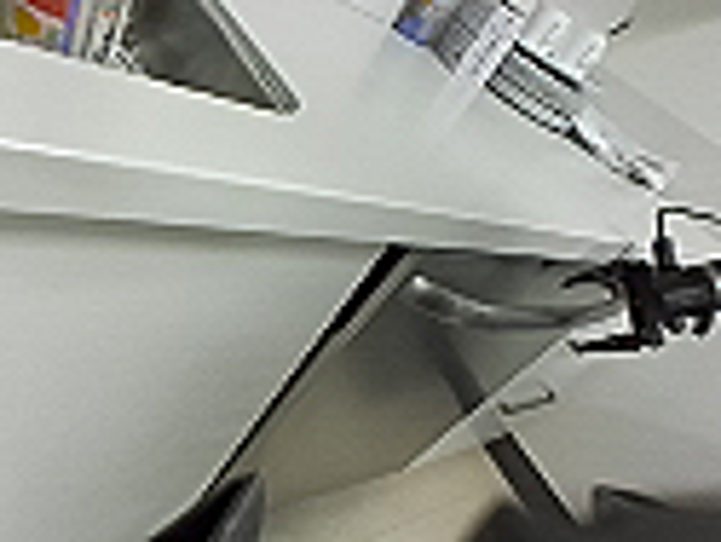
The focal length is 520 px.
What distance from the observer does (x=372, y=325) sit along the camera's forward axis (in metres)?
0.583

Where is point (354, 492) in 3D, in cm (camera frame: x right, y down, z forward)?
(-1.6, 55.1, 129.8)

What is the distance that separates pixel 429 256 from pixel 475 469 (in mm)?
1261

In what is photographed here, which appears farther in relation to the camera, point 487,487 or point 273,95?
point 487,487

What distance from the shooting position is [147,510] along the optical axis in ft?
2.363

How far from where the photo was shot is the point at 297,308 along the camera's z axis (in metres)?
0.516

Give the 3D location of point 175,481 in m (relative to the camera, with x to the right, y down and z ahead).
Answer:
(-0.252, 0.287, 0.701)

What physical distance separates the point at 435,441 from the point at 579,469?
20.25 inches

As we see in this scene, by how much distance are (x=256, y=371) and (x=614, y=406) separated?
1189mm

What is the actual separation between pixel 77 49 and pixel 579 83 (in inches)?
39.76

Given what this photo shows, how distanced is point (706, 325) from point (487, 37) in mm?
657

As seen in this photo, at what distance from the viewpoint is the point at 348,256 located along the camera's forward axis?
492 mm

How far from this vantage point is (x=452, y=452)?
149.8cm

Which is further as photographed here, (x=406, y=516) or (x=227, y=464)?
(x=406, y=516)

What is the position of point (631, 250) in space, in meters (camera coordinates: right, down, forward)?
(0.381, -0.029, 0.759)

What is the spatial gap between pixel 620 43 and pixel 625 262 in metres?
0.994

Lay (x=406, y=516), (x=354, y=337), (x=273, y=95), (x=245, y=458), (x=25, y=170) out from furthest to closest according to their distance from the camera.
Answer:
(x=406, y=516) → (x=245, y=458) → (x=354, y=337) → (x=273, y=95) → (x=25, y=170)

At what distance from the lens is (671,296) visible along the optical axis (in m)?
0.665

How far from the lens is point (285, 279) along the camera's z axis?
47.3 centimetres

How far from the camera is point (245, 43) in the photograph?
54.5 cm

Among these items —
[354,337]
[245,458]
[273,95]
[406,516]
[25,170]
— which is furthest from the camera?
[406,516]

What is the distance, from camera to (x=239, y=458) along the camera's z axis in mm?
736

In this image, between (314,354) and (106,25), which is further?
(314,354)
